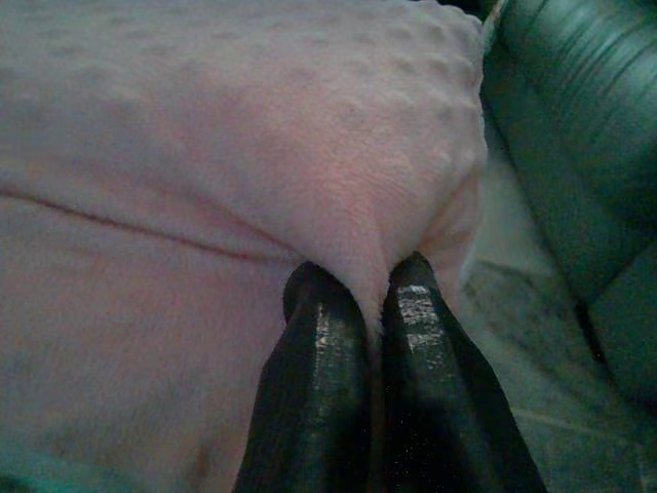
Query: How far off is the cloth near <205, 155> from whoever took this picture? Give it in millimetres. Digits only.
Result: 99
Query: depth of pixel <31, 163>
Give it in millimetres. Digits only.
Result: 112
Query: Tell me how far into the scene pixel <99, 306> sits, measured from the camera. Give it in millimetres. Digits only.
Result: 99
